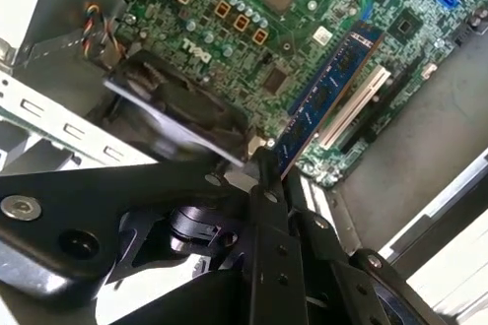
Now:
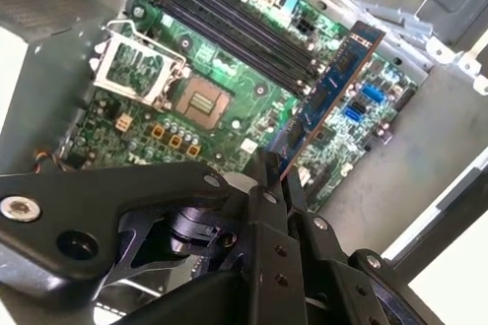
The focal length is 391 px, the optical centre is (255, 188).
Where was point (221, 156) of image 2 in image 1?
[289, 47]
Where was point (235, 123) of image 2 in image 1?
[311, 4]
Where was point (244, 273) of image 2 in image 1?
on the gripper
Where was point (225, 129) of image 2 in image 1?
[298, 12]
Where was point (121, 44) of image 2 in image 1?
out of view
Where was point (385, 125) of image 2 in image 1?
[484, 13]
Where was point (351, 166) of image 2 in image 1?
[435, 67]
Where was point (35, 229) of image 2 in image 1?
on the gripper
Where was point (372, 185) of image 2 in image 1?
[468, 78]
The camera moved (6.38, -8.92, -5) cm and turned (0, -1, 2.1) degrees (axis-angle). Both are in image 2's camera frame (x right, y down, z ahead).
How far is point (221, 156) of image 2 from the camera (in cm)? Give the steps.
In image 1: (289, 47)
Lens distortion: small
Corrected for the turn = (289, 47) rotated by (0, 1, -2.1) degrees = (291, 46)
Shift in y = 46 - 156 = -110 px
Pixels from centre = 46 - 188 = -142 px
Depth = (focal length × move down - pixels from centre × move ahead) / shift = (391 × (-8.92) - (-142) × (-5)) / (-110) = (-3487.72 - 710) / (-110) = -4197.72 / (-110) = 38.2 cm
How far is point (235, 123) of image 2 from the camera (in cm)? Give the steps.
In image 1: (311, 4)
Lens distortion: small
Corrected for the turn = (311, 4) rotated by (0, 1, -2.1) degrees = (311, 1)
Shift in y = 1 - 123 = -122 px
Pixels from centre = 1 - 188 = -187 px
Depth = (focal length × move down - pixels from centre × move ahead) / shift = (391 × (-8.92) - (-187) × (-5)) / (-122) = (-3487.72 - 935) / (-122) = -4422.72 / (-122) = 36.3 cm
